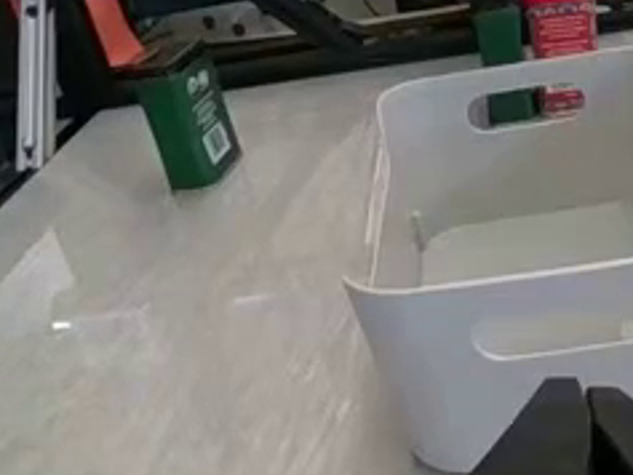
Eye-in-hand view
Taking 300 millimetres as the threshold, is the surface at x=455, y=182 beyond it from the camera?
Yes.
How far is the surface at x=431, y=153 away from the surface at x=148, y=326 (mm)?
162 millimetres.
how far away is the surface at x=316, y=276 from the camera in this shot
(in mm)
450 millimetres.
